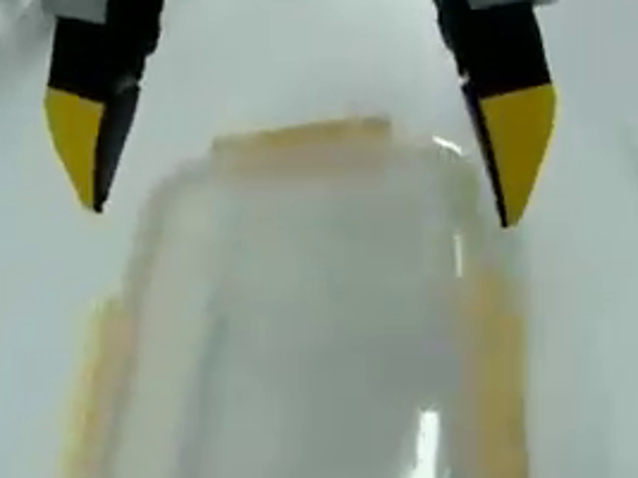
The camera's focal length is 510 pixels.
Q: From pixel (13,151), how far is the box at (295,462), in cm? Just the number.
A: 34.3
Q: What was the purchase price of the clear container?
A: The photo cannot show its price.
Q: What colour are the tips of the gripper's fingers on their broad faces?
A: The broad faces of the gripper's fingertips are yellow.
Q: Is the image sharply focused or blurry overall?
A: Blurry overall.
